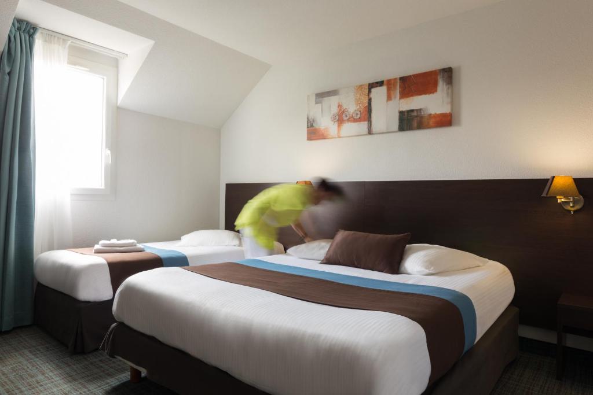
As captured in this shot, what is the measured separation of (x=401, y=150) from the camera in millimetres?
3391

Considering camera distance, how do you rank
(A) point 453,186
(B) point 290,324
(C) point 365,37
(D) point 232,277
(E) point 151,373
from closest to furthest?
(B) point 290,324
(E) point 151,373
(D) point 232,277
(A) point 453,186
(C) point 365,37

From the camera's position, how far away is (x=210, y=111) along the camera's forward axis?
4.71 metres

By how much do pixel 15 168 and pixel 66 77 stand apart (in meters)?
1.03

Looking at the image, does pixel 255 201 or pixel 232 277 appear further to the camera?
pixel 255 201

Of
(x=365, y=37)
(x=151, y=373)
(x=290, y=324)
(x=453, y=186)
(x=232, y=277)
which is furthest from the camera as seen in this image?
(x=365, y=37)

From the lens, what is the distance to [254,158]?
4.62m

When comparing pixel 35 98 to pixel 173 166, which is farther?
pixel 173 166

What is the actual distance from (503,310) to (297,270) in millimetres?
1368

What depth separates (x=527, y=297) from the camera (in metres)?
2.71

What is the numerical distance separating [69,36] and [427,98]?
130 inches

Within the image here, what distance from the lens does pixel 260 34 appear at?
3527 millimetres

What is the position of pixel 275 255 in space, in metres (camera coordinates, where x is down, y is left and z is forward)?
(0.52, 0.19, 3.32)

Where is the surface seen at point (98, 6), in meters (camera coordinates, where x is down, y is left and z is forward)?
(-1.55, 1.61, 3.04)

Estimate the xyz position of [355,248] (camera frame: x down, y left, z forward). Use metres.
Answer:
(0.39, -0.46, 2.86)

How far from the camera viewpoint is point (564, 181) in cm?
243

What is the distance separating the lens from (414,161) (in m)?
3.31

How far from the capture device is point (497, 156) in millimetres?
2904

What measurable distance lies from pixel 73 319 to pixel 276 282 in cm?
151

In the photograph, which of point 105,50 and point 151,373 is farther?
point 105,50

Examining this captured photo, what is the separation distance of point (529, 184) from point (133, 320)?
110 inches

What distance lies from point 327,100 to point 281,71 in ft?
2.76

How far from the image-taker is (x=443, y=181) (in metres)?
3.10
